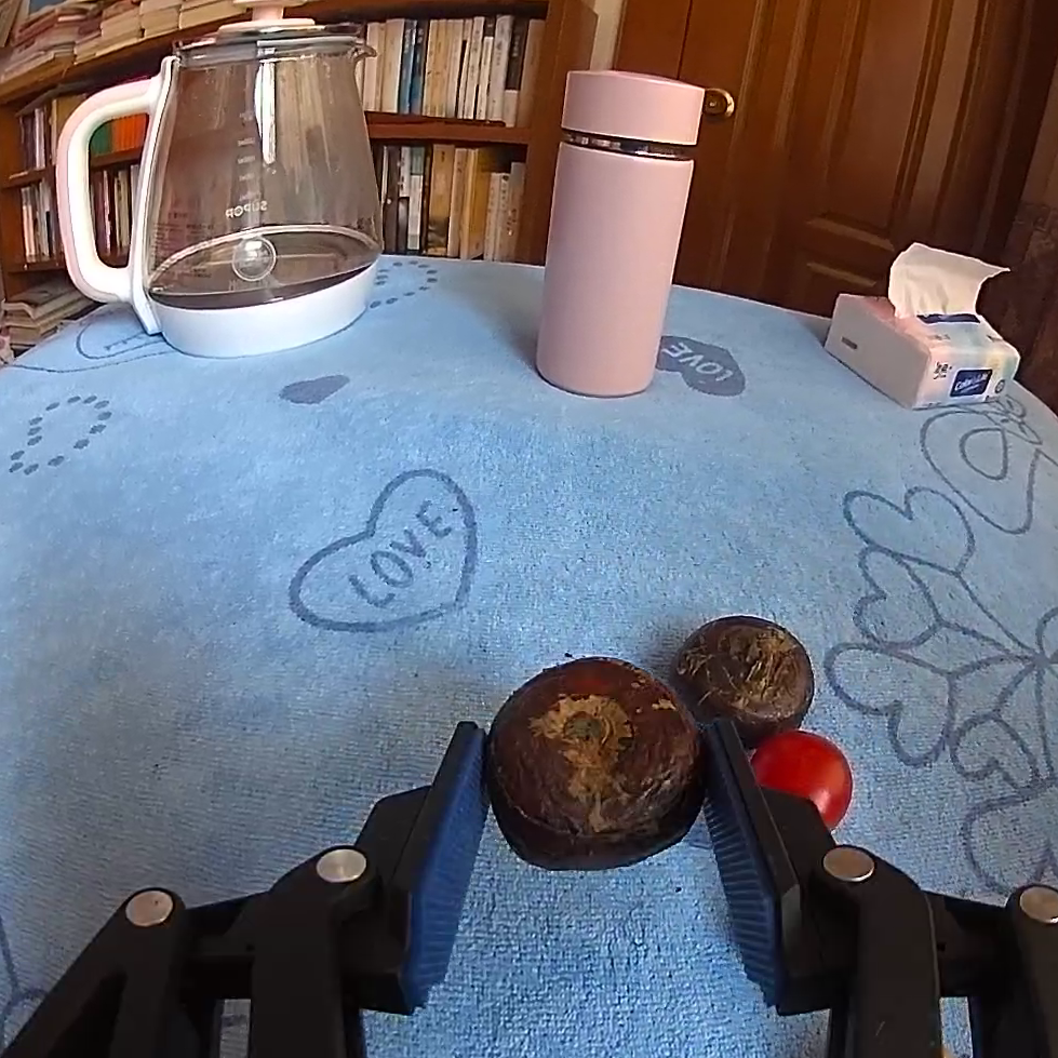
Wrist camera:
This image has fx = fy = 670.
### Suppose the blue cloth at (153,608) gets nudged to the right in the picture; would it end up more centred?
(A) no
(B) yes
B

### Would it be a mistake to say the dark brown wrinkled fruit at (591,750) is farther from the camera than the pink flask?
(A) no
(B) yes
B

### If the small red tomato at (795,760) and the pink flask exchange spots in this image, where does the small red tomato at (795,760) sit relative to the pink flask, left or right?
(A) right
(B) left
B

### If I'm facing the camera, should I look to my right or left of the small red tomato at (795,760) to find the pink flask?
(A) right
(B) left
A

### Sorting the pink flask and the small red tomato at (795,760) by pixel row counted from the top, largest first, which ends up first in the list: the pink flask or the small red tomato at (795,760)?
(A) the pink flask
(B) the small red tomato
B

